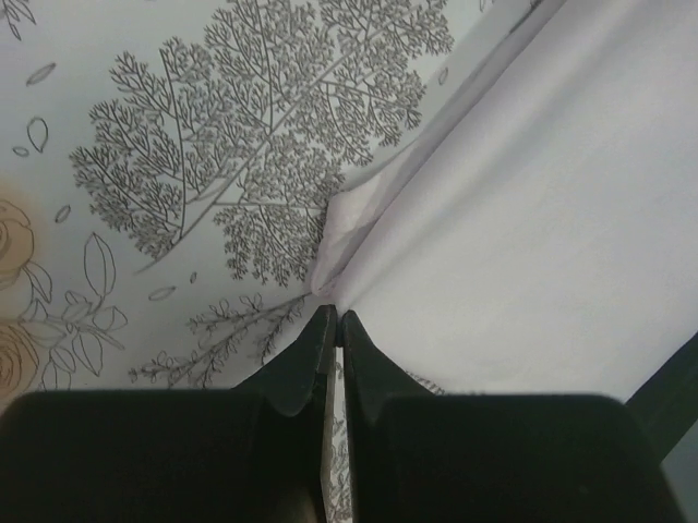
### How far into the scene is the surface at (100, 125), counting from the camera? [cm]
About 11.7 centimetres.

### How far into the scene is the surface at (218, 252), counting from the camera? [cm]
About 14.4 centimetres.

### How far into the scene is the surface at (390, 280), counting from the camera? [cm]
About 16.9 centimetres.

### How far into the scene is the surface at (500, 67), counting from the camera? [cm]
About 15.9 centimetres.

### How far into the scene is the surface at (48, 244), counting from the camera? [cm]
About 12.3 centimetres.

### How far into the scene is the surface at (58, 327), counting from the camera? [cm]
About 13.2 centimetres.

